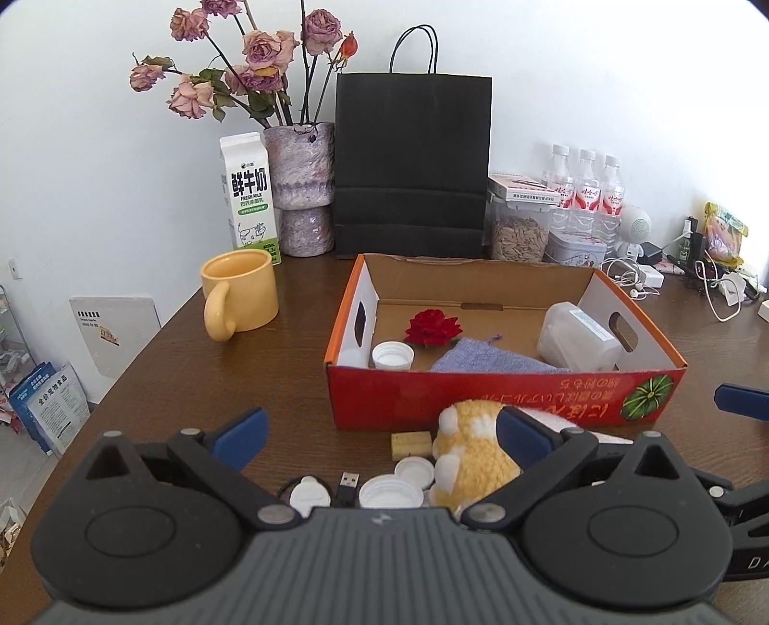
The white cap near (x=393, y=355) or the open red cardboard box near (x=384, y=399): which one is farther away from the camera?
white cap
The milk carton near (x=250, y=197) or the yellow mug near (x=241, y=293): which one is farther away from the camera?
milk carton
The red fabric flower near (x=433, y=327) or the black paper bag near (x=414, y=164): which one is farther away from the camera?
black paper bag
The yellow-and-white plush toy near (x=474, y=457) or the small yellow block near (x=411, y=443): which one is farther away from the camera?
small yellow block
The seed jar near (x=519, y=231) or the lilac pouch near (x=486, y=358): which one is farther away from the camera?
seed jar
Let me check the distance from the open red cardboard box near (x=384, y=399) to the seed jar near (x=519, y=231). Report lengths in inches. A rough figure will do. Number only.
17
